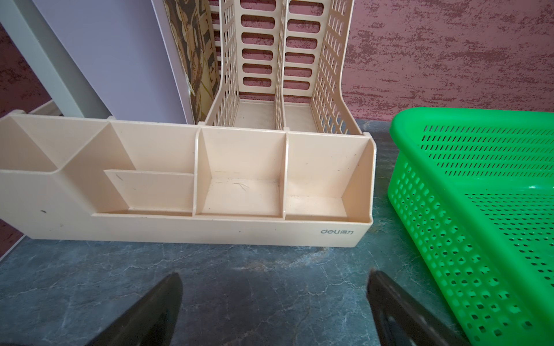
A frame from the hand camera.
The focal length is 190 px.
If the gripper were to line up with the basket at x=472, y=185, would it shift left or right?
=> Right
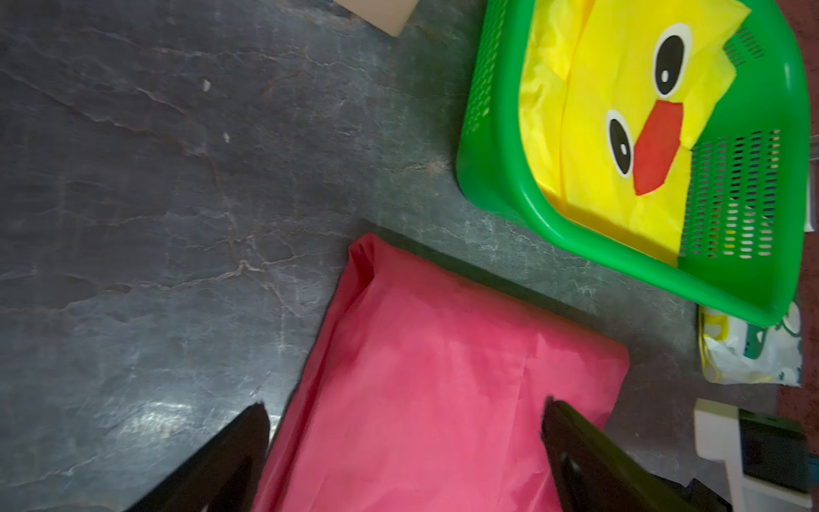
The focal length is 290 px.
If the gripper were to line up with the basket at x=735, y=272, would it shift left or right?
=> Right
